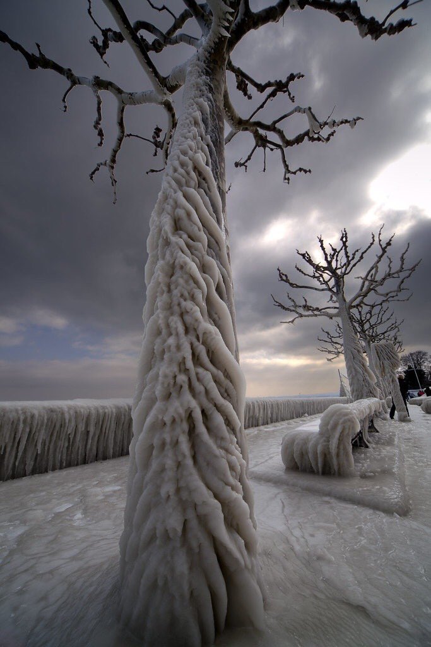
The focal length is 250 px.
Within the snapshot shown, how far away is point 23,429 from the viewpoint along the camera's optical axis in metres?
2.24

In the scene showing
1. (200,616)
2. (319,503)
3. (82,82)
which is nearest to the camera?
(200,616)

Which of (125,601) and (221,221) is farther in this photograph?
(221,221)

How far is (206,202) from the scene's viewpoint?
112 cm

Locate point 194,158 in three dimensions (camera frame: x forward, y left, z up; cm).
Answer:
(114, 10, 76)

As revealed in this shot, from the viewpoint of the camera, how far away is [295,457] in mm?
2115

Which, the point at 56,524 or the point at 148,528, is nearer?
the point at 148,528

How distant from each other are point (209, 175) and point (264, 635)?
1.59 meters

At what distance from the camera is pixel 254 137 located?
313 centimetres

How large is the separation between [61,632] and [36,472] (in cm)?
231

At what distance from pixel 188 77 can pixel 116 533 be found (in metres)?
2.60

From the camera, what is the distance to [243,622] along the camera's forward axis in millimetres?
636

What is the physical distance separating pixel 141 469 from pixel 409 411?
11.9 metres

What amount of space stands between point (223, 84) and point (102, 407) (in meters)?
3.11

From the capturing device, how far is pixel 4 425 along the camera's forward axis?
7.07 ft

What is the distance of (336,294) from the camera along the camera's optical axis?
6836 millimetres

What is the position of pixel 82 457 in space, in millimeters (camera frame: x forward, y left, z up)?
(2719, 1476, -1486)

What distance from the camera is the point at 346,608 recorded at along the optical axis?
73cm

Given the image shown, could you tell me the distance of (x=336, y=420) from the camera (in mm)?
1878

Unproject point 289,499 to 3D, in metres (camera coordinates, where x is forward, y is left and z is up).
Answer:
(1.62, -0.49, -1.16)

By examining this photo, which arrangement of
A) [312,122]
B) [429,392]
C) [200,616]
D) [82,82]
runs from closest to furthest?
[200,616], [82,82], [312,122], [429,392]

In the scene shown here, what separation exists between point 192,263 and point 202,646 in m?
1.04
